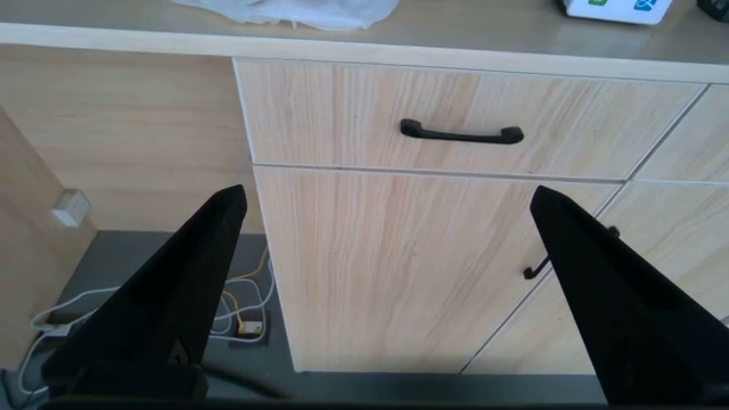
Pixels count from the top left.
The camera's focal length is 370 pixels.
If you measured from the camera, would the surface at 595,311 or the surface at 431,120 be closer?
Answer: surface at 595,311
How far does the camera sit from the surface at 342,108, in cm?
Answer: 37.7
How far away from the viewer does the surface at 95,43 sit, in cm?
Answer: 32.0
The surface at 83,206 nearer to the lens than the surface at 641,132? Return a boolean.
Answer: False
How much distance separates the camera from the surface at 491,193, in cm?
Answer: 47.6
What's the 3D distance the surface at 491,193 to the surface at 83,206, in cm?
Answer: 123.9
